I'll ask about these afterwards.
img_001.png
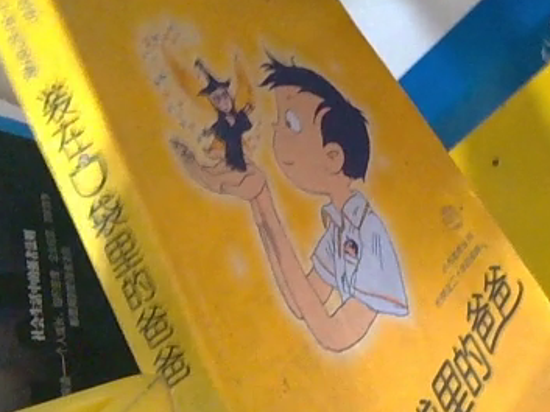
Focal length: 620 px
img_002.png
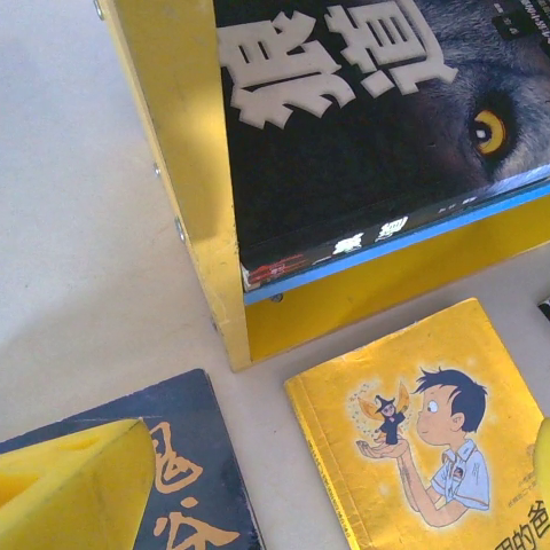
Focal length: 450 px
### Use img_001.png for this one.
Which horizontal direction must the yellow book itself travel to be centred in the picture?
Left.

